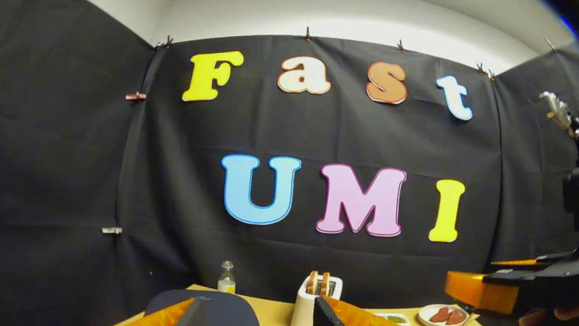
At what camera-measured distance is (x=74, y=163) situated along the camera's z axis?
70.7cm

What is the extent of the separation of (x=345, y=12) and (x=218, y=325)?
5.745 ft

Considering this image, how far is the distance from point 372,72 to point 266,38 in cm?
60.1

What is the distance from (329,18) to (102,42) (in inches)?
49.20

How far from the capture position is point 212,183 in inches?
39.72

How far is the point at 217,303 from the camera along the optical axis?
0.420 m

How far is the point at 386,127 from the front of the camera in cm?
101.5

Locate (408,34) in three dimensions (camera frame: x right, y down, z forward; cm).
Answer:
(73.1, -88.9, 116.5)

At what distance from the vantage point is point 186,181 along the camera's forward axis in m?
0.997

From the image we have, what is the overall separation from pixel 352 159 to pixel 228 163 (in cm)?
52.3

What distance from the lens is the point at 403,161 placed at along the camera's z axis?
0.969 meters

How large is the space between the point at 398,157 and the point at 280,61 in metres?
0.765

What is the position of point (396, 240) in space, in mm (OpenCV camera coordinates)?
(447, 340, 892)

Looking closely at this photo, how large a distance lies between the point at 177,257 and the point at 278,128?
31.05 inches

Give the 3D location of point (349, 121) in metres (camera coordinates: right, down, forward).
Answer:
(0.259, -0.208, 1.033)

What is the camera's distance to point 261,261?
0.908 metres

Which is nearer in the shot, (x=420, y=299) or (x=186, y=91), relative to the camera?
(x=420, y=299)

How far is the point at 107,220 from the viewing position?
0.844 m

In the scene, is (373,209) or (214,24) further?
(214,24)

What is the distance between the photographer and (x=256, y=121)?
1.073 meters

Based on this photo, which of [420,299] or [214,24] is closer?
[420,299]
